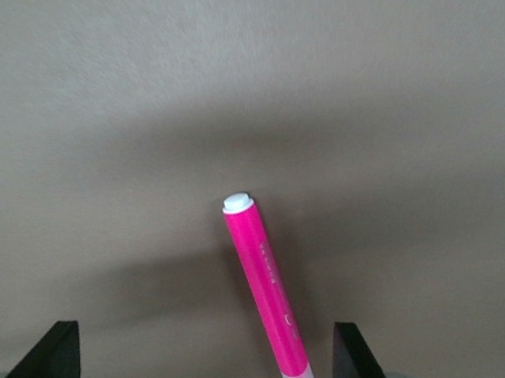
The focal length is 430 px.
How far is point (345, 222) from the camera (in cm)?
21.6
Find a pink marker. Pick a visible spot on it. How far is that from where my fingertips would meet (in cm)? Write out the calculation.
Where the fingertips would meet: pixel (207, 332), depth ≈ 16.4 cm
Pink marker: pixel (267, 304), depth ≈ 21.6 cm
Forward = object depth - fingertip depth = 21.6 - 16.4 = 5.2 cm
Right of the fingertips ≈ 2.7 cm
Down from the fingertips ≈ 0.5 cm
Straight-line distance = √(forward² + right² + down²) = √(5.2² + 2.7² + 0.5²) = 5.9 cm
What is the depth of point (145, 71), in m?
0.197
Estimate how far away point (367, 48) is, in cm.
19.8
